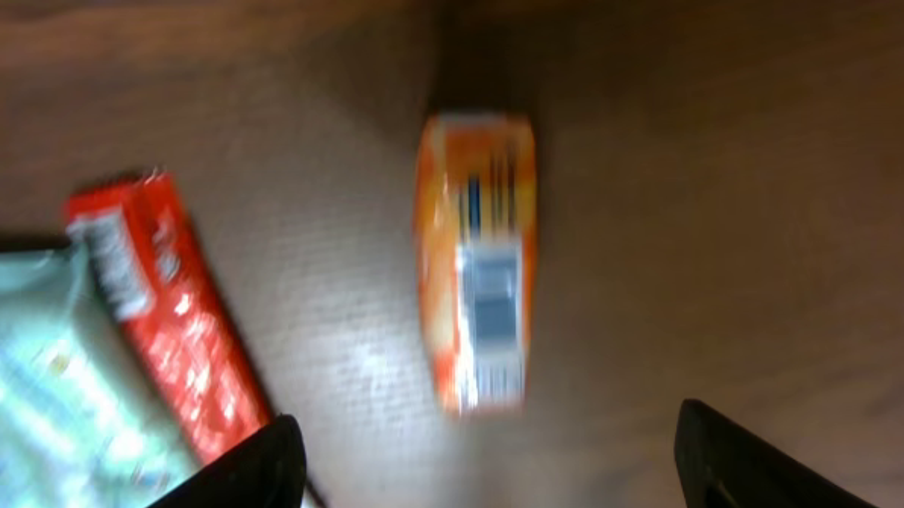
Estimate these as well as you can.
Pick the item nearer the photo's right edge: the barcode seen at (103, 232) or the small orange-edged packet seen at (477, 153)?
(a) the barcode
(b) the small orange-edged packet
b

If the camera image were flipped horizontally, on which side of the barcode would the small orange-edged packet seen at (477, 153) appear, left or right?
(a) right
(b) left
b

